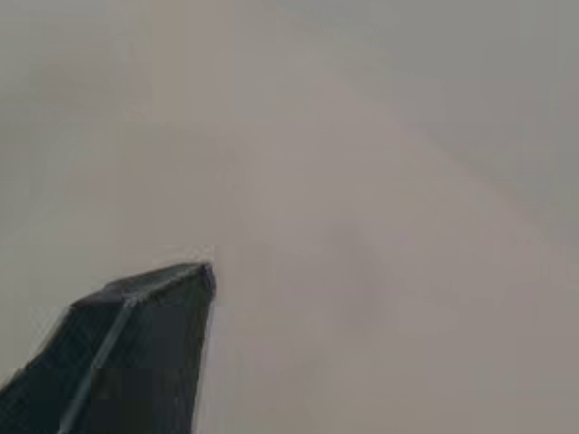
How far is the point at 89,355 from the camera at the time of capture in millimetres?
72

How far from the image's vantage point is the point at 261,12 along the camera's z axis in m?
0.430

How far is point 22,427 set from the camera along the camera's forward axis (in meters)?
0.065

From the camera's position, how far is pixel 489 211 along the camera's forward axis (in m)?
0.333

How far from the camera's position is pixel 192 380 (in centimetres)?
9.8

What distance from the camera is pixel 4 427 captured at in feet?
0.215

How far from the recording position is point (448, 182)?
343 mm
